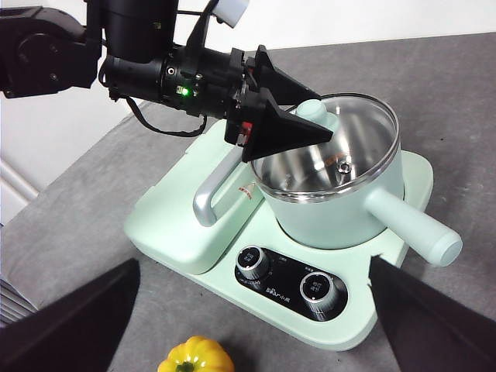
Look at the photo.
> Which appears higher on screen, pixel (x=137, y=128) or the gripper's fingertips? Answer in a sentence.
Pixel (x=137, y=128) is higher in the photo.
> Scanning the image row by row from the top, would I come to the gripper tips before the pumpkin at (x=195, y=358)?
Yes.
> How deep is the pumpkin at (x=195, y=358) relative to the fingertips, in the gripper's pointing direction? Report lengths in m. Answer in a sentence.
Ignoring sideways offset, the pumpkin at (x=195, y=358) is ahead of the fingertips along the gripper's pointing direction by 0.161 m.
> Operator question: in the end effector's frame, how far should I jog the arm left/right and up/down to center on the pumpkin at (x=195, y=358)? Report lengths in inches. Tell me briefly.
You'd move 2.3 in left and 8.6 in down.
